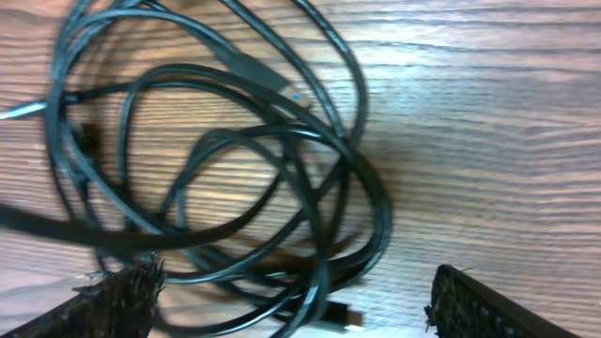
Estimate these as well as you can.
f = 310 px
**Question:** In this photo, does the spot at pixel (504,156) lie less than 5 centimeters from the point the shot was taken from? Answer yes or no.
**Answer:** No.

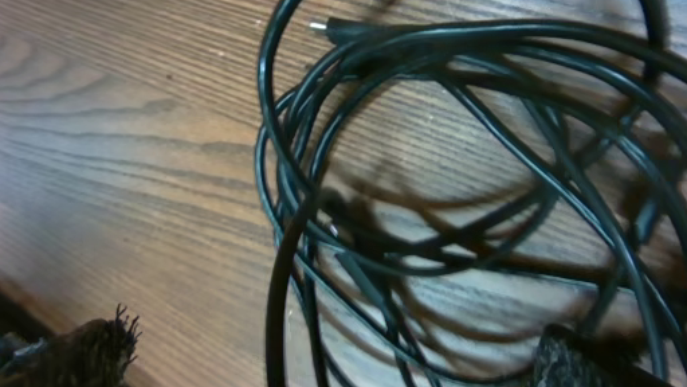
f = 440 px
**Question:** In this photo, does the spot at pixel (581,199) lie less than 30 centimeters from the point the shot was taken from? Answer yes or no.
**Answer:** Yes.

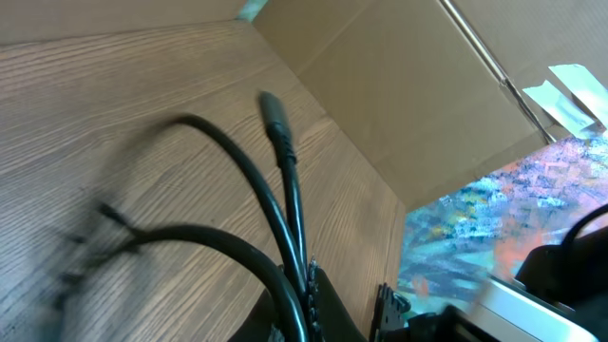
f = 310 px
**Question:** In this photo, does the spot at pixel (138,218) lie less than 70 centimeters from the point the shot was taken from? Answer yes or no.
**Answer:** Yes.

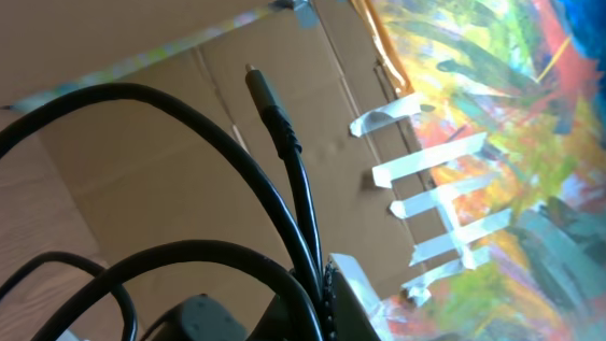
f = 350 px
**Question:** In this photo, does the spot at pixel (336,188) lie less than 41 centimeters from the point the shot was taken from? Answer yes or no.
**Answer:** No.

